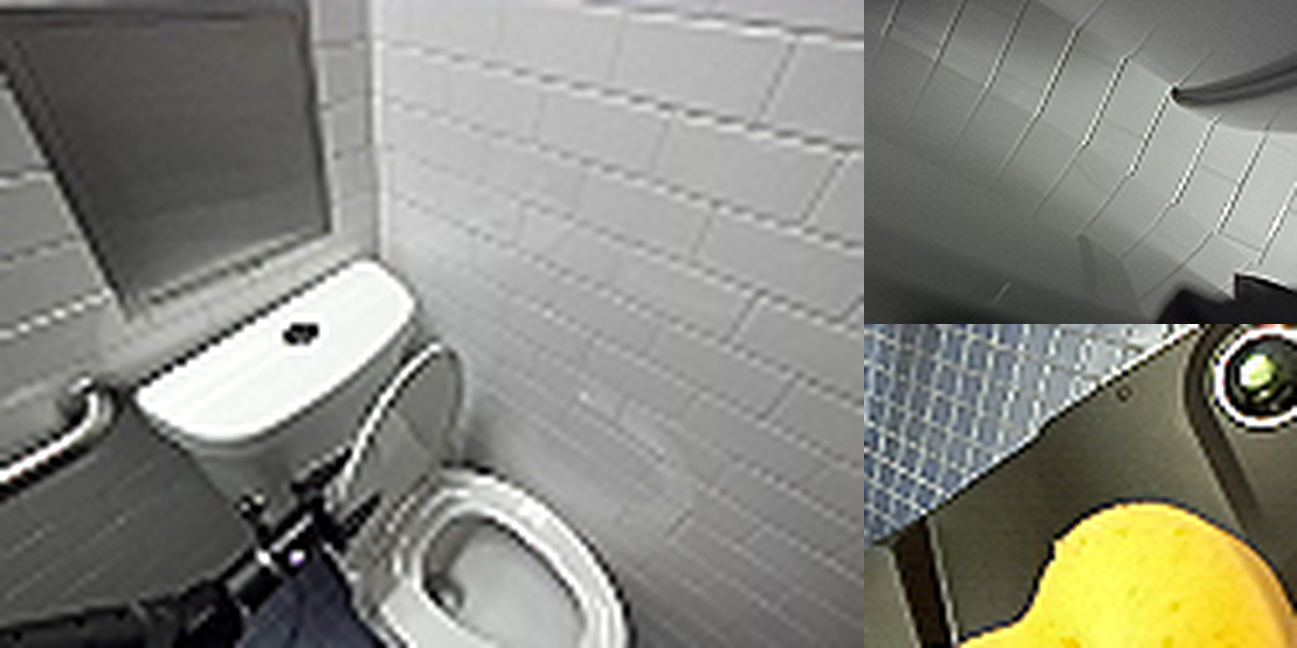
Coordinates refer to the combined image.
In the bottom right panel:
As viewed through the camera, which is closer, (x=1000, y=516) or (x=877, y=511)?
(x=1000, y=516)

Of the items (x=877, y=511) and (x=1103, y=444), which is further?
(x=877, y=511)

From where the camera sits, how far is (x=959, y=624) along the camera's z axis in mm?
433

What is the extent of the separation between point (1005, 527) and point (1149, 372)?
0.657 ft

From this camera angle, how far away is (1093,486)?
1.025 feet

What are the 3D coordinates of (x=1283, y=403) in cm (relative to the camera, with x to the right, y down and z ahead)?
(10.6, -4.3, 23.1)

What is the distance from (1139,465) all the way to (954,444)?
1.742 ft

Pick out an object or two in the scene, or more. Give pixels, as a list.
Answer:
- orange sponge (1124,624)

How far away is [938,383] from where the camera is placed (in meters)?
0.761

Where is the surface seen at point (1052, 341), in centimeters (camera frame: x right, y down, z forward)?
(-3.9, -20.2, 64.1)

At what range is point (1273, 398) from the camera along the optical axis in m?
0.229

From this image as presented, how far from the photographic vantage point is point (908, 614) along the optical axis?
0.427 m

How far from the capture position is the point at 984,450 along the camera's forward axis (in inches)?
28.58

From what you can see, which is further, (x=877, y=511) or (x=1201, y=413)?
(x=877, y=511)

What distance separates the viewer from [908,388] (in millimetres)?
801

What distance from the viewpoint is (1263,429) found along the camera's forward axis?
0.244m

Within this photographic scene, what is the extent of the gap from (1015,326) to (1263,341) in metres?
0.502

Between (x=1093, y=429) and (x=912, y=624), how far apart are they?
0.262 metres
